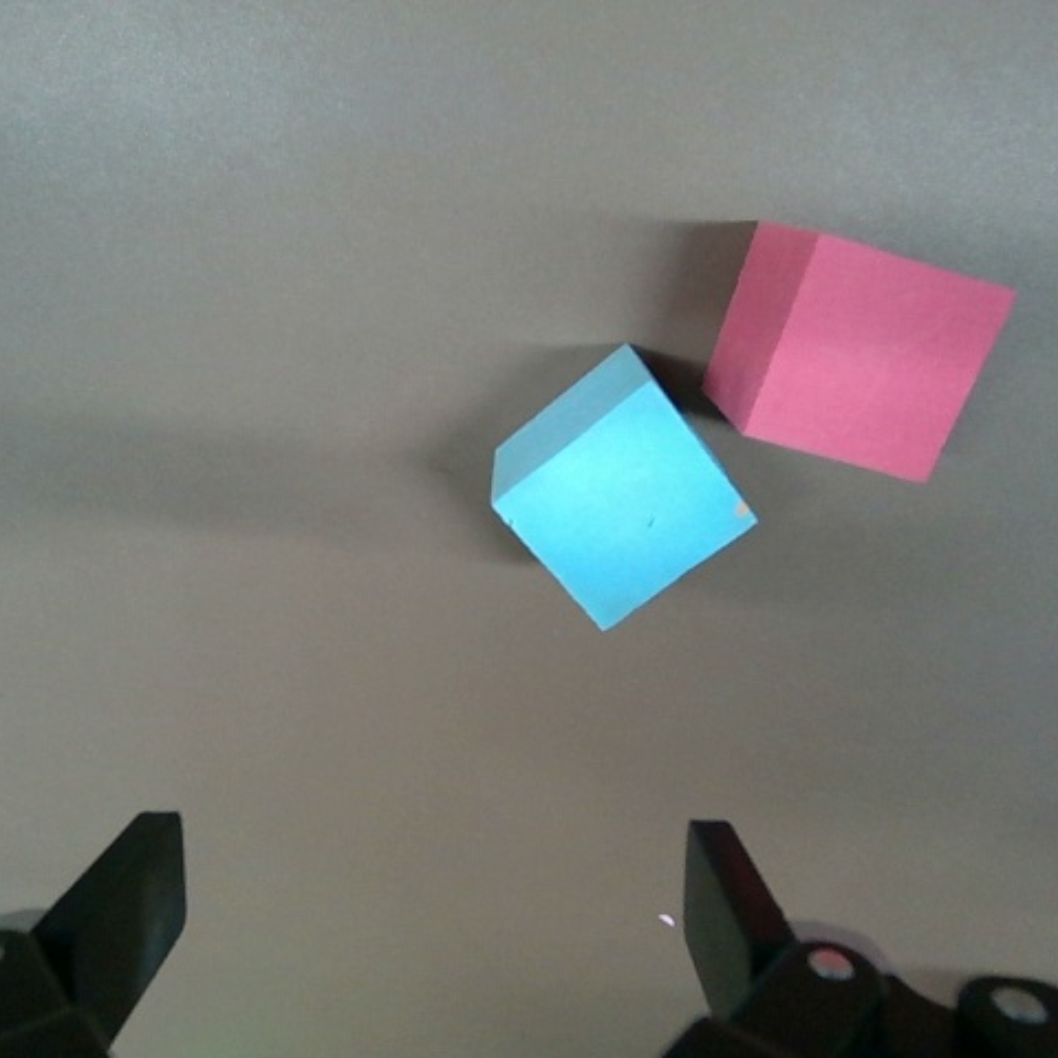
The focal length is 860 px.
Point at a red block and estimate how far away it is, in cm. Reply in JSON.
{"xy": [858, 353], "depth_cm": 24.3}
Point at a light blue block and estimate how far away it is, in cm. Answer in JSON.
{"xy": [627, 492], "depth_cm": 26.3}
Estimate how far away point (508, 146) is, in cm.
27.8
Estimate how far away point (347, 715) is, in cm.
37.0
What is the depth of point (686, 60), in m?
0.267
